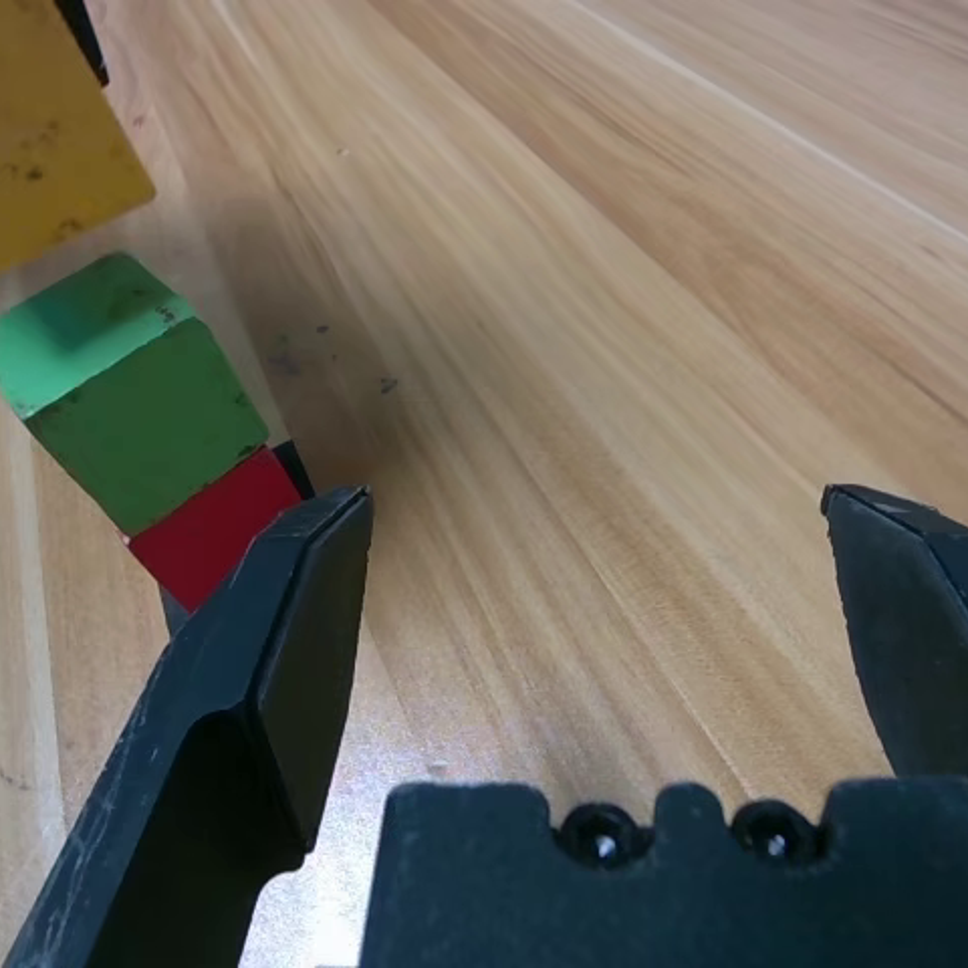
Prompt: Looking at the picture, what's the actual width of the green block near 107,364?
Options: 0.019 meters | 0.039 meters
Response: 0.039 meters

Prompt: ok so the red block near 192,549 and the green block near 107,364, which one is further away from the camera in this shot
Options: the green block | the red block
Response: the red block

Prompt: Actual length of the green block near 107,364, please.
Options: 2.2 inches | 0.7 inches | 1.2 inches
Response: 2.2 inches

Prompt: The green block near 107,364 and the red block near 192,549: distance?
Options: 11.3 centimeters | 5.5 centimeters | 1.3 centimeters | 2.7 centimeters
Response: 5.5 centimeters

